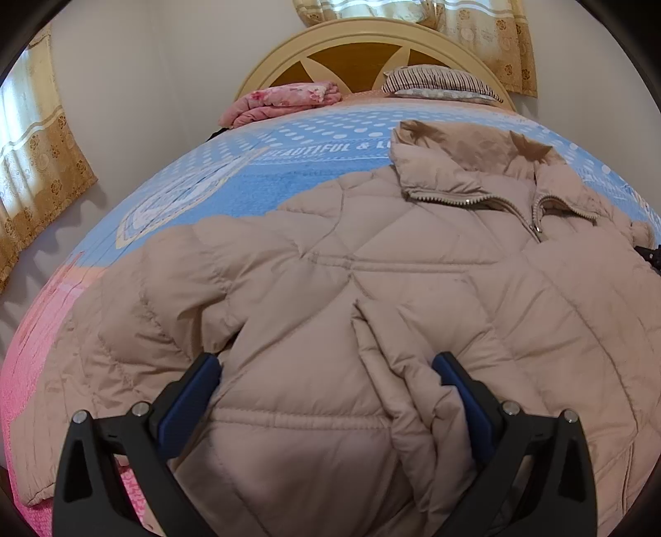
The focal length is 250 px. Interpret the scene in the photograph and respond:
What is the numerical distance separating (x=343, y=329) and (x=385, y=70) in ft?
5.326

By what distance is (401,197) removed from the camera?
0.194 metres

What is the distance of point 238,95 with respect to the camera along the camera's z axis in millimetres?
1338

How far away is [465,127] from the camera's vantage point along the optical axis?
0.226 m

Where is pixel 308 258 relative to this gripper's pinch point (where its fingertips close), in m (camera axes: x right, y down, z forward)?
(-0.007, -0.047, 0.005)

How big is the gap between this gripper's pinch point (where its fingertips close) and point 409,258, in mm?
67

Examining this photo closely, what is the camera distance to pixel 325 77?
1.177 metres

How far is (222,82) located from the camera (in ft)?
4.287

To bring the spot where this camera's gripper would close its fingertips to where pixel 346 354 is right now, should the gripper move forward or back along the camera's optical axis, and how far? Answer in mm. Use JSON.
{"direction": "back", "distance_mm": 36}

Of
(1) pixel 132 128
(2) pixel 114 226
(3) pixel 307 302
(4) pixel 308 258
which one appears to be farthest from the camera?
(1) pixel 132 128

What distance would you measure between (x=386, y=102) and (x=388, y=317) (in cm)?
109.6

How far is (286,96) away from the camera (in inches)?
35.25

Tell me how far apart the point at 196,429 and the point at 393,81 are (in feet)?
4.675

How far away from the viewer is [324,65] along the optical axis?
1114 millimetres

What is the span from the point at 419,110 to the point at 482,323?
2.666 feet

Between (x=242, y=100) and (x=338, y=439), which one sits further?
(x=242, y=100)

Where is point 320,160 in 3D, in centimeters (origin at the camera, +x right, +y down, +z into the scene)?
(-0.4, -18.7, 36.2)

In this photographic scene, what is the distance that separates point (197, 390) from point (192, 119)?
223.9 centimetres

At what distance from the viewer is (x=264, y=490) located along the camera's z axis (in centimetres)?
6.3

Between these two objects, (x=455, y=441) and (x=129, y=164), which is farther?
(x=129, y=164)

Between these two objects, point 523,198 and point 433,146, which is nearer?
point 523,198

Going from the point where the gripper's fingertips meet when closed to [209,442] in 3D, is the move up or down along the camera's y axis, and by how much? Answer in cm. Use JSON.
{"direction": "down", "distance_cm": 2.8}

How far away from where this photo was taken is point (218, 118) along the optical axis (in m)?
1.527

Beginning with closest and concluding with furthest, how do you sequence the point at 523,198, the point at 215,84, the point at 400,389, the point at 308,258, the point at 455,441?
1. the point at 455,441
2. the point at 400,389
3. the point at 308,258
4. the point at 523,198
5. the point at 215,84

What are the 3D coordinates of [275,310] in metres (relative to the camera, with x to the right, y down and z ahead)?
(-0.021, 0.013, 0.110)

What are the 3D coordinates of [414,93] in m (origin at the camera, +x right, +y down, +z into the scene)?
(0.434, -0.888, 0.898)

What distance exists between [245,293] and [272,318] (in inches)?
0.93
